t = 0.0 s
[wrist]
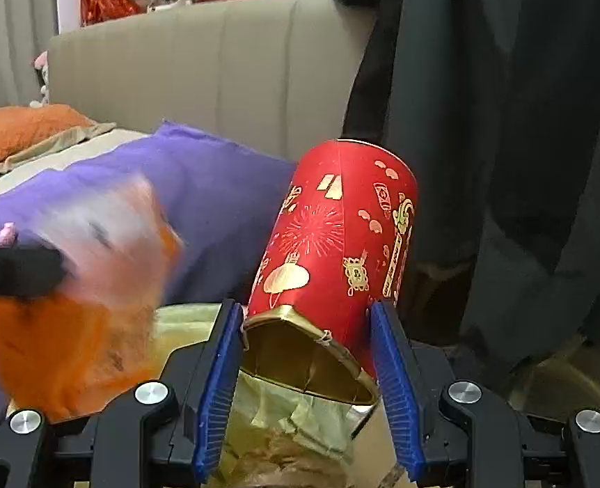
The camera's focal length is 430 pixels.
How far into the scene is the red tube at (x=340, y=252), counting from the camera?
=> 0.126 m
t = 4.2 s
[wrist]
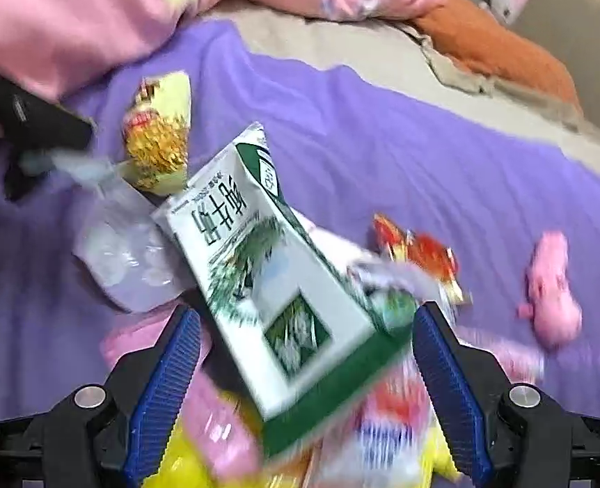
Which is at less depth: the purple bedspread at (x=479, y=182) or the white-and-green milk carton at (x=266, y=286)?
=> the white-and-green milk carton
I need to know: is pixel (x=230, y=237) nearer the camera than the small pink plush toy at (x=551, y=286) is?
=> yes
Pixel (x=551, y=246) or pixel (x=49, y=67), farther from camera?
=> pixel (x=551, y=246)
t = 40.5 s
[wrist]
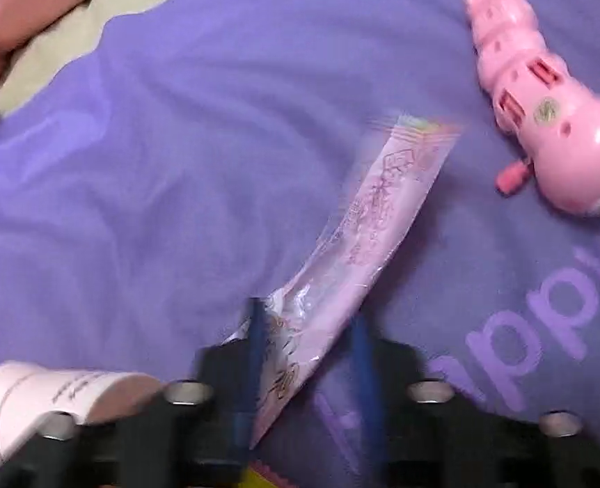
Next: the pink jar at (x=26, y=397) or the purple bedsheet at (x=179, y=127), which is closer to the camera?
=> the pink jar
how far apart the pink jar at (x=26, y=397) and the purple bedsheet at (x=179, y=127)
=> 0.147 m
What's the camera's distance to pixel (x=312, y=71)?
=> 0.196 m
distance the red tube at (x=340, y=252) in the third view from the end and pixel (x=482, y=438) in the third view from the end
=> 0.071 m
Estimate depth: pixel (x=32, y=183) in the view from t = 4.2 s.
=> 0.174 m
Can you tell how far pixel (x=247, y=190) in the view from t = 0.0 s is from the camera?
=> 0.695 m
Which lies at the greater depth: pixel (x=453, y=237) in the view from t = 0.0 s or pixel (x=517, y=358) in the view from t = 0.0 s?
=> pixel (x=453, y=237) in the view from t = 0.0 s
